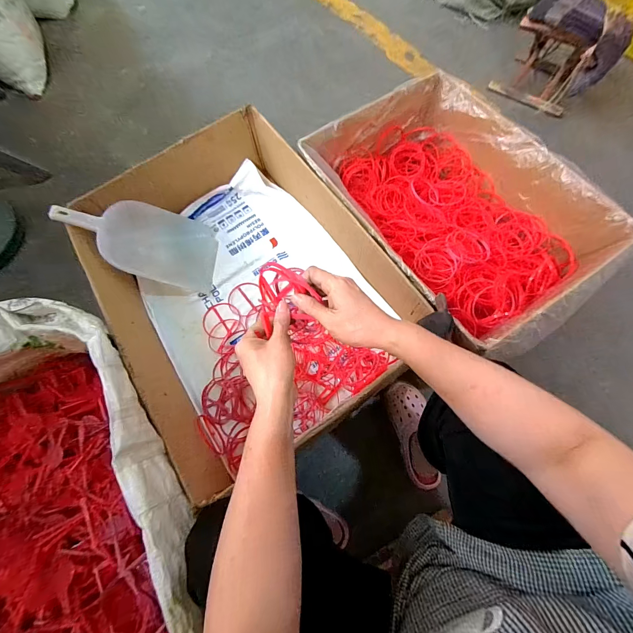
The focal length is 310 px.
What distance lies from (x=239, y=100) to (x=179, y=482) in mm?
1367

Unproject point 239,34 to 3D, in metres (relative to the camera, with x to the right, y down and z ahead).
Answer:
(-0.326, -1.191, 1.329)

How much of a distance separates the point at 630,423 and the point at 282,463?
3.046 feet

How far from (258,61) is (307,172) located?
959 millimetres

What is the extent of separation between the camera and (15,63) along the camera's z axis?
1.14 meters

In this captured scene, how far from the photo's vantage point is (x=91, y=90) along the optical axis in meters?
1.17

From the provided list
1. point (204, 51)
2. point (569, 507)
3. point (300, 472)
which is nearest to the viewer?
point (569, 507)

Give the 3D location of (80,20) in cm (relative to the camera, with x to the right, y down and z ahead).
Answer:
(-99.7, -124.7, 132.7)

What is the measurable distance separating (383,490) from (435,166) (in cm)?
82.9

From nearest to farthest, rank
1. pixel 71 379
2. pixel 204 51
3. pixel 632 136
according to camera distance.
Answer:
1. pixel 71 379
2. pixel 632 136
3. pixel 204 51

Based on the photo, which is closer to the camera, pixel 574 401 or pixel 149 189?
pixel 149 189

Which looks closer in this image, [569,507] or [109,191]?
[569,507]

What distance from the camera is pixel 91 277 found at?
58.8 cm

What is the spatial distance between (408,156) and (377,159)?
9.1cm

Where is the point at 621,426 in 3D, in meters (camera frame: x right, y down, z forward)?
(0.755, 0.271, 0.778)

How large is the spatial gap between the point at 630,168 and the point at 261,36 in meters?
1.51

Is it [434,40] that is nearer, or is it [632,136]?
[632,136]

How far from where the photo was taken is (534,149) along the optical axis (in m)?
0.68

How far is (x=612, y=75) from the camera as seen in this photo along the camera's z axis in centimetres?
116.9

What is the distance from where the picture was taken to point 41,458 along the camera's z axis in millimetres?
574

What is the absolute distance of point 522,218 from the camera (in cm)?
74.7

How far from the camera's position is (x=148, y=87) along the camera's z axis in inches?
49.80

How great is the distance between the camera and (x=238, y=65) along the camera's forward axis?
1222mm
